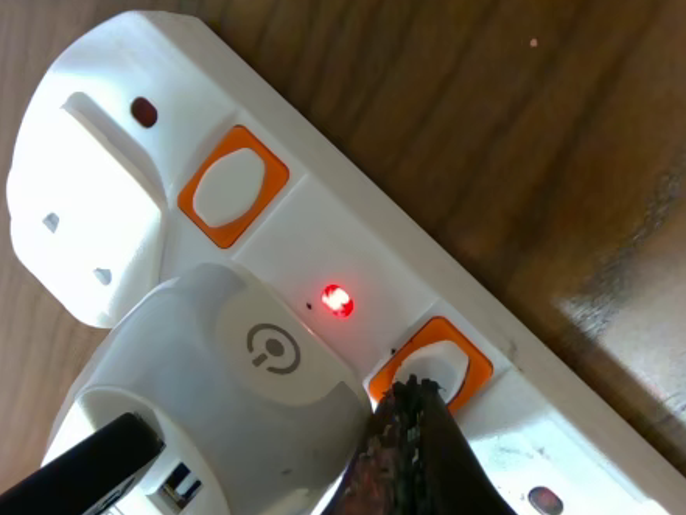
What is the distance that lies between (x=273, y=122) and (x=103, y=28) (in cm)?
4.1

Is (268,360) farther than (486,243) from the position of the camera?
No

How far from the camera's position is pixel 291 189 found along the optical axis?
102 mm

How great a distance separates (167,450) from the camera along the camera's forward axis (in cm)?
8.0

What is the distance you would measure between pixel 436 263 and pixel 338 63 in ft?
0.160

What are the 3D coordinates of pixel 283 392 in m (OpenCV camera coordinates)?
(-0.009, 0.021, 0.079)

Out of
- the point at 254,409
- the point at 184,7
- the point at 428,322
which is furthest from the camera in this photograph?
the point at 184,7

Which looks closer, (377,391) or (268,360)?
(268,360)

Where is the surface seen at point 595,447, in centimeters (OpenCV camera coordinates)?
(4.8, 3.6, 9.2)

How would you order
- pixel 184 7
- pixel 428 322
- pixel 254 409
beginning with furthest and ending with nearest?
pixel 184 7 → pixel 428 322 → pixel 254 409

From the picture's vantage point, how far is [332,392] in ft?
0.273

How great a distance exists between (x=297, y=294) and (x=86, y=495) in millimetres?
49

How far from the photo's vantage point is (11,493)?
6.6 centimetres

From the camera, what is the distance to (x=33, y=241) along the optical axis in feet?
0.431

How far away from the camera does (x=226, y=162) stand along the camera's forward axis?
0.105m

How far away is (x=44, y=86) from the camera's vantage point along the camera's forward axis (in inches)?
4.60

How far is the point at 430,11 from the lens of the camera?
9.8 cm

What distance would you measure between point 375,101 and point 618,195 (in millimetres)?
53

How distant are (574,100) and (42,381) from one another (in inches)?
8.72

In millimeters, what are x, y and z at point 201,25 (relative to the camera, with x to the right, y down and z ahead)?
(-32, -53, 118)

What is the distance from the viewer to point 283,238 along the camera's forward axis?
0.339 ft

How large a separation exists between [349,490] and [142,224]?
75mm

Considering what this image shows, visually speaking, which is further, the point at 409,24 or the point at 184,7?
the point at 184,7
